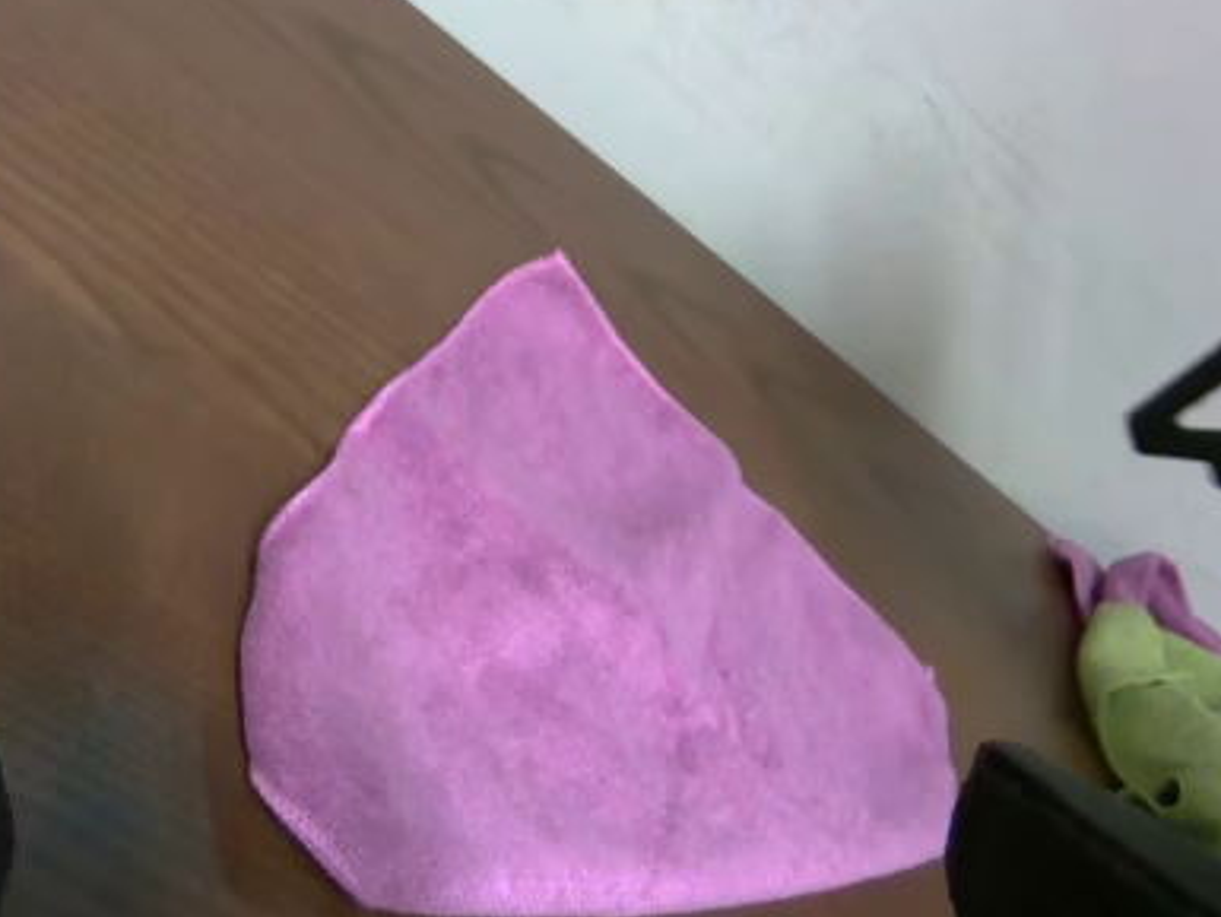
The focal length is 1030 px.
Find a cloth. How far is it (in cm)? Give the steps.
Pixel: (594, 715)
Edges: (339, 444), (745, 903)
Apparent size = √((745 - 339)² + (903 - 444)²) = 613 px
Real size ≈ 19.4 cm
Depth = focal length × real size / apparent size = 1030 × 19.4 / 613 = 32.6 cm
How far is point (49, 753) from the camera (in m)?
0.22
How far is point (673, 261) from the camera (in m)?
0.60
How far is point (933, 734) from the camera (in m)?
0.46
